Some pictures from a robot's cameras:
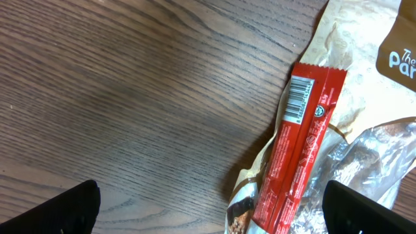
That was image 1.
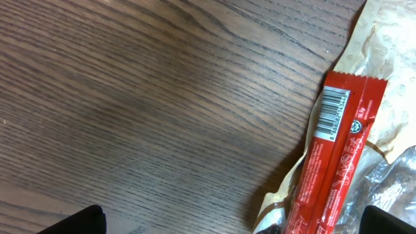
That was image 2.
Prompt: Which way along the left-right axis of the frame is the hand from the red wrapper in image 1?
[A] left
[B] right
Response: [A] left

